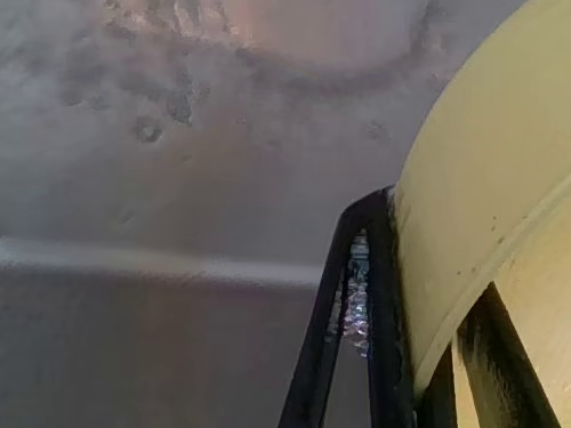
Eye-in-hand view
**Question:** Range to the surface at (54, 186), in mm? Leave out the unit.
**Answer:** 357

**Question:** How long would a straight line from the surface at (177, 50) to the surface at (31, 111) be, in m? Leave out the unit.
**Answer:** 0.071

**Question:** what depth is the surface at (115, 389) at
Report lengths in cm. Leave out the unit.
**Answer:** 31.9

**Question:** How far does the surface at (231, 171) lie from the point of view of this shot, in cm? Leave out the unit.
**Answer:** 38.2

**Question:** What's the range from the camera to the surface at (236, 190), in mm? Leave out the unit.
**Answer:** 387

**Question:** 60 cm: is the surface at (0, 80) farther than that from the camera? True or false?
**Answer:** false

